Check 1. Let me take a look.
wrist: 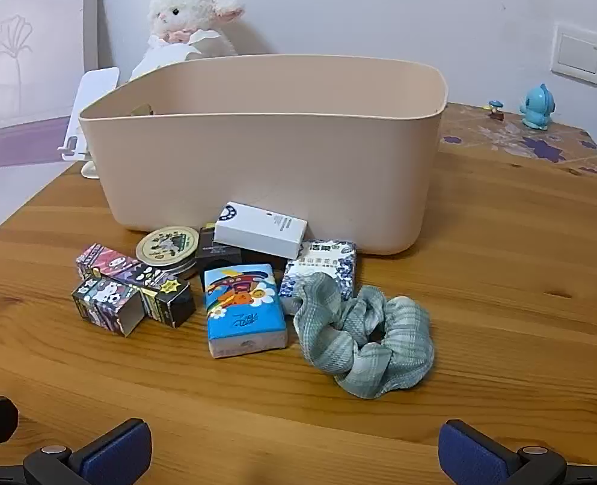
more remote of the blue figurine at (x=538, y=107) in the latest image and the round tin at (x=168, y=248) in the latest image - the blue figurine
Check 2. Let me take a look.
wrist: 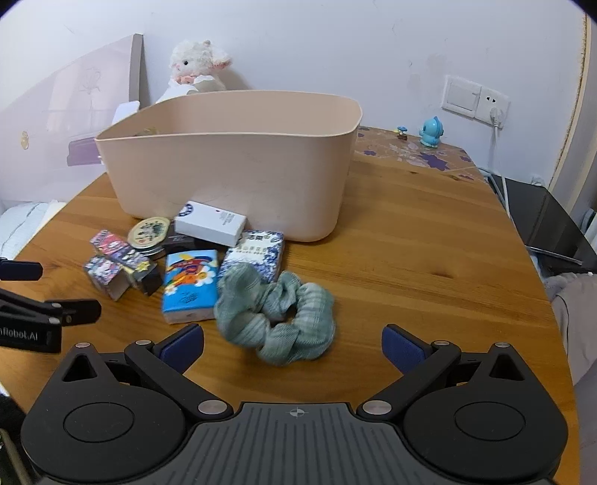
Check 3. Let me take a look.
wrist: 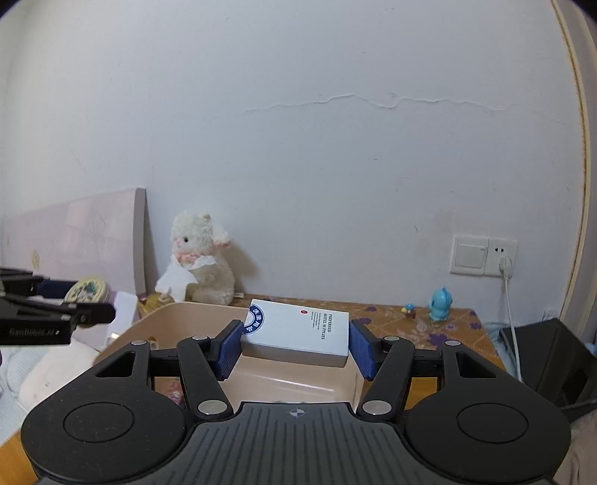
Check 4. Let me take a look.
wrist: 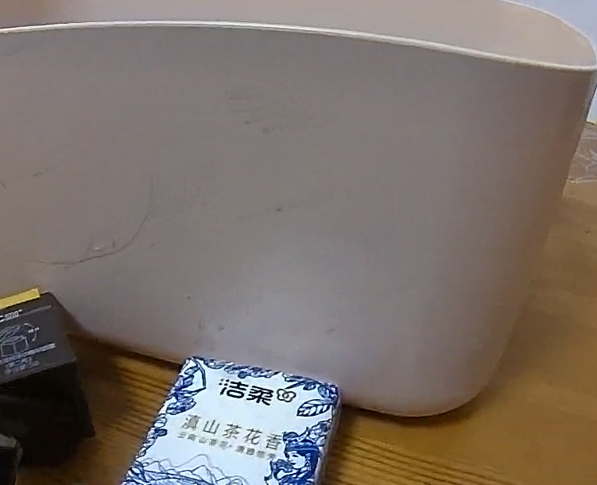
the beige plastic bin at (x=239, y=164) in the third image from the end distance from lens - 0.216 meters
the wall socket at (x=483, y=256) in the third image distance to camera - 0.528 meters
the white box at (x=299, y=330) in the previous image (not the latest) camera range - 0.133 meters
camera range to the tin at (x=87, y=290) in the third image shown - 0.201 meters
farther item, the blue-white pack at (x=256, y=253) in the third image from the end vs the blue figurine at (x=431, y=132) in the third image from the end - the blue figurine
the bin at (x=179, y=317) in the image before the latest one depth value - 0.403 meters
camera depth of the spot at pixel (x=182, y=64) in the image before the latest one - 0.548 meters
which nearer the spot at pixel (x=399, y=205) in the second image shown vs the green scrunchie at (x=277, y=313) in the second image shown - the green scrunchie at (x=277, y=313) in the second image shown
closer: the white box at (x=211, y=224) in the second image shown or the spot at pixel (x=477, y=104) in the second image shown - the white box at (x=211, y=224) in the second image shown
